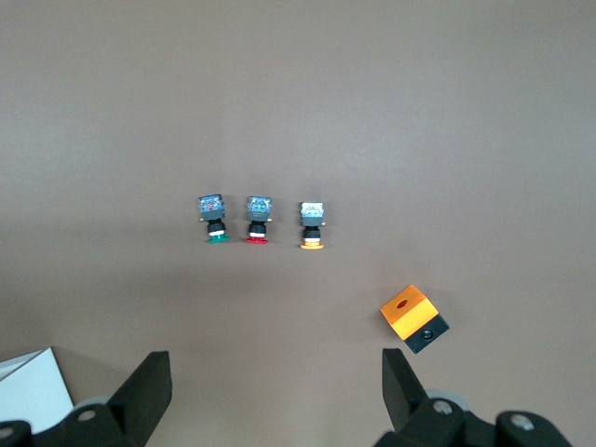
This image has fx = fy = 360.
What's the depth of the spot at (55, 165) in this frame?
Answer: 59.4cm.
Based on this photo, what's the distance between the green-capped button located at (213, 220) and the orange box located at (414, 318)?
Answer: 35.6cm.
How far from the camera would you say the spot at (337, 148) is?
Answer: 59.9cm.
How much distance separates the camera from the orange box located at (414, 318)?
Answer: 56.0cm.
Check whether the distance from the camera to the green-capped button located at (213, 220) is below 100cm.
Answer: Yes.
